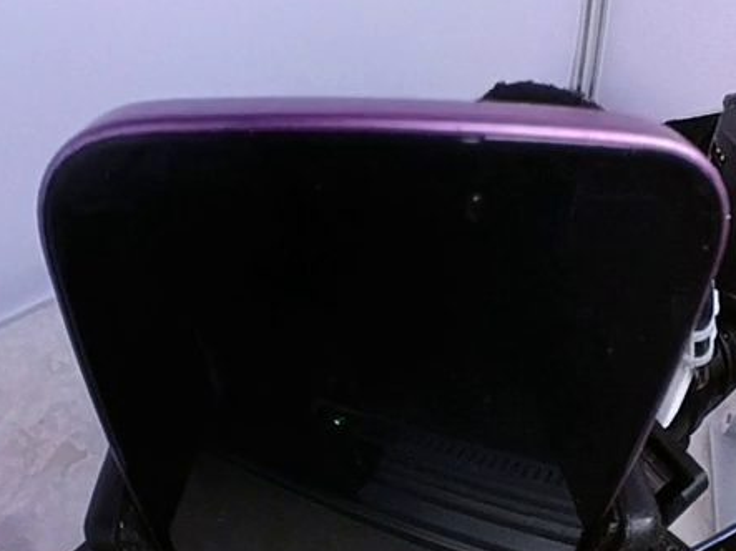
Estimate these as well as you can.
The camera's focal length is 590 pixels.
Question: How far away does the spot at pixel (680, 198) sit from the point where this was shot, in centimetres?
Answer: About 5.5 cm from the camera.

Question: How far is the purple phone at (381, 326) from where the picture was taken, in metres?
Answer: I'd say 0.069 m.

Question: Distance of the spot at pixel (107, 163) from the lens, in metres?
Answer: 0.060 m or so.

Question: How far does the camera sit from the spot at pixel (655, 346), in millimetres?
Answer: 64 mm or so.

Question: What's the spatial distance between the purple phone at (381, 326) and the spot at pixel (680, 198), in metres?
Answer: Straight line: 0.037 m.

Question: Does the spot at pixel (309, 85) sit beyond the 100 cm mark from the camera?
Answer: No.

